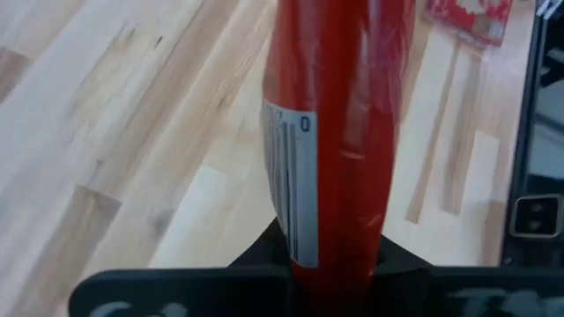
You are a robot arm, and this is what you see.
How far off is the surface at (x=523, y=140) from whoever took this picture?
The surface at (x=523, y=140) lies at roughly 13.8 in from the camera.
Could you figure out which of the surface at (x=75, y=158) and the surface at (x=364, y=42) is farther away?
Comparing the surface at (x=364, y=42) and the surface at (x=75, y=158), the more distant object is the surface at (x=75, y=158).
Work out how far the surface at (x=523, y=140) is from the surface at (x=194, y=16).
Measured in 3D, the distance from the surface at (x=523, y=140) to the surface at (x=194, y=16) is 16.4 in.
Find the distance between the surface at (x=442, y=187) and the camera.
As far as I can tell, the surface at (x=442, y=187) is 12.2 in from the camera.
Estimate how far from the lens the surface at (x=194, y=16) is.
Relative to the camera, the surface at (x=194, y=16) sits at a depth of 11.8 in.
